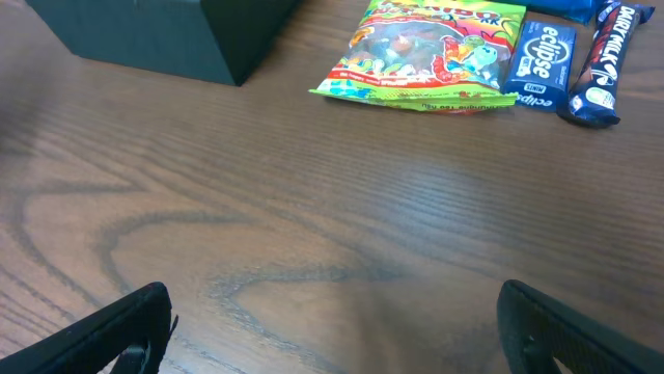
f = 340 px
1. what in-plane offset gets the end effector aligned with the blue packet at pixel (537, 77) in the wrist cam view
14.2cm to the right / 4.4cm up.
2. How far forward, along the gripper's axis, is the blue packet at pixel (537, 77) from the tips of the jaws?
16.8cm.
